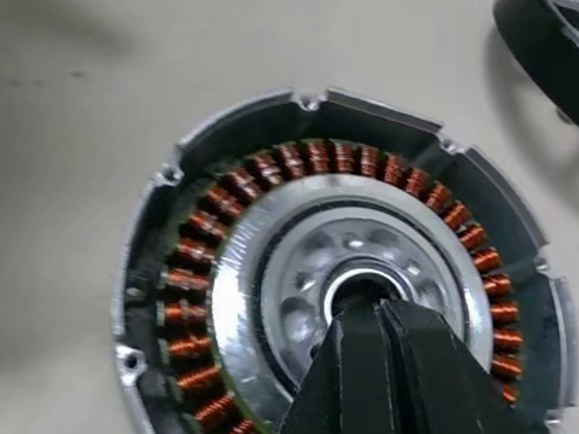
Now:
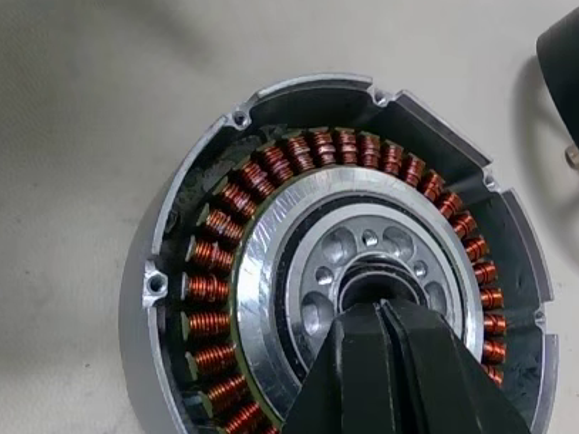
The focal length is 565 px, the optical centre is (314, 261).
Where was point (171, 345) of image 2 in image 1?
[160, 409]
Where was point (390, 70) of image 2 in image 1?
[345, 76]
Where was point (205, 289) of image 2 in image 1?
[185, 348]
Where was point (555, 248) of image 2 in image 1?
[566, 210]
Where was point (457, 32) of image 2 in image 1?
[409, 18]
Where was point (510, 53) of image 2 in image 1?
[471, 24]
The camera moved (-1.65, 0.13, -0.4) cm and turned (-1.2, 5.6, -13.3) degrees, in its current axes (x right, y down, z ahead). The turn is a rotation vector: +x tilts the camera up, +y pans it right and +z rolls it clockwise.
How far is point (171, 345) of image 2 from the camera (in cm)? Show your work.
In image 1: (160, 409)
Lens distortion: small
With the camera's turn undone = (160, 409) rotated by (1.2, -5.6, 13.3) degrees = (70, 354)
Disparity in x = 70 - 171 = -101 px
Pixels from centre = 70 - 314 = -244 px
Depth = (focal length × move right - pixels from centre × move ahead) / disparity = (565 × (-1.65) - (-244) × (-0.4)) / (-101) = (-932.25 - 97.6) / (-101) = -1029.85 / (-101) = 10.2 cm
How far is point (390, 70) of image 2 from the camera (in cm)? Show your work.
In image 1: (345, 76)
Lens distortion: small
With the camera's turn undone = (345, 76) rotated by (1.2, -5.6, 13.3) degrees = (333, 70)
Disparity in x = 333 - 390 = -57 px
Pixels from centre = 333 - 314 = 19 px
Depth = (focal length × move right - pixels from centre × move ahead) / disparity = (565 × (-1.65) - 19 × (-0.4)) / (-57) = (-932.25 - (-7.6)) / (-57) = -924.65 / (-57) = 16.2 cm
